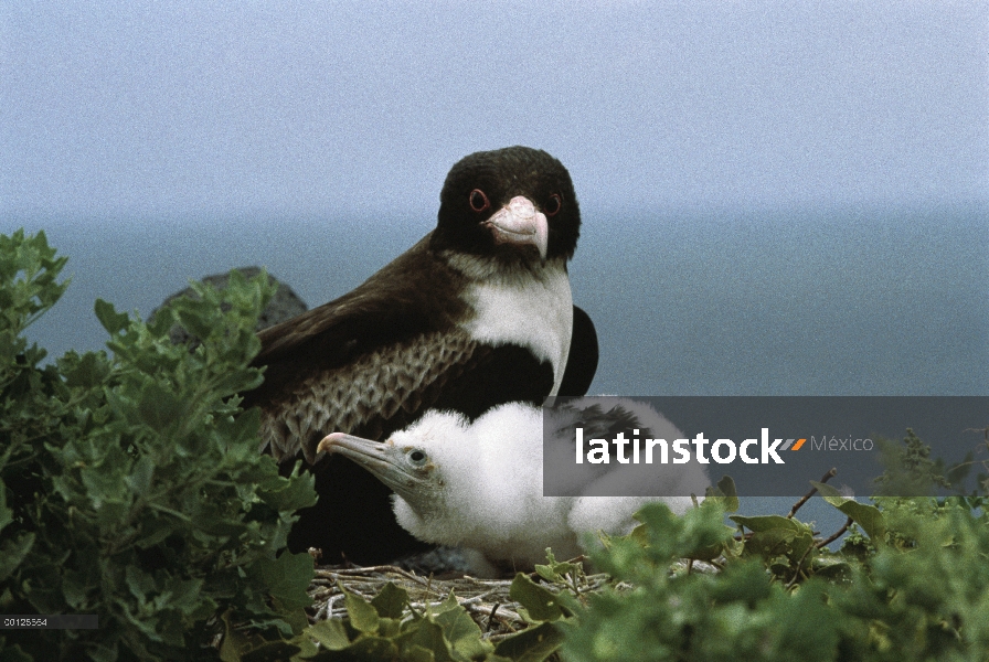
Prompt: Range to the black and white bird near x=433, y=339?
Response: Roughly 1.44 metres

